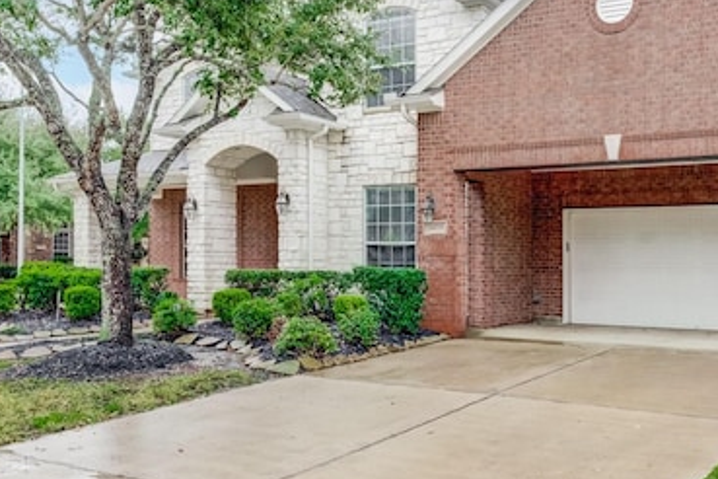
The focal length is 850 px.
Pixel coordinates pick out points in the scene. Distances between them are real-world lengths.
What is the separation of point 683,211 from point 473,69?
4.50 metres

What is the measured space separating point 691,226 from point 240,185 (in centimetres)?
963

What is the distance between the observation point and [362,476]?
6.38 meters

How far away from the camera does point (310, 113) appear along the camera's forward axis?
15.8 meters

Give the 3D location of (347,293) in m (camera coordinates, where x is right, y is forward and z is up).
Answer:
(-0.18, 13.66, -0.84)

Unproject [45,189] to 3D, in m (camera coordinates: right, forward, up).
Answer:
(-9.74, 26.92, 1.59)

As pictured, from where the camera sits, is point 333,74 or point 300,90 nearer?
point 333,74

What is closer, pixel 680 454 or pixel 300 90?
pixel 680 454

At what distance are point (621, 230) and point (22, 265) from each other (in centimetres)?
1389

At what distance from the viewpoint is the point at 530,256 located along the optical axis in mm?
15633

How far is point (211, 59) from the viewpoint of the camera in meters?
11.3

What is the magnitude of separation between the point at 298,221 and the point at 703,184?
23.9 feet

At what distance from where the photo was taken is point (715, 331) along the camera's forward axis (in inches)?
547

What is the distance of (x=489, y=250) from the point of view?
1433 centimetres

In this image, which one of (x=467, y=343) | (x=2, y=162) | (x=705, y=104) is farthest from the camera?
(x=2, y=162)

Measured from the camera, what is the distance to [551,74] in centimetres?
1244

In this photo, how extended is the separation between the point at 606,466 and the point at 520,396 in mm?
2651

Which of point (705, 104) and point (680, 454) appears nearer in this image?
point (680, 454)

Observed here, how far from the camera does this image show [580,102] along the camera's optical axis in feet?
39.9

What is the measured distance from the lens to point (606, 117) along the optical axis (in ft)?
39.1

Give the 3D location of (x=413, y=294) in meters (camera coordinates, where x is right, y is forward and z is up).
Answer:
(0.87, 13.46, -0.87)

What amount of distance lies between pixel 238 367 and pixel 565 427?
4.85 metres

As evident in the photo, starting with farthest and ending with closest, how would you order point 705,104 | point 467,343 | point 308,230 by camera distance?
point 308,230
point 467,343
point 705,104
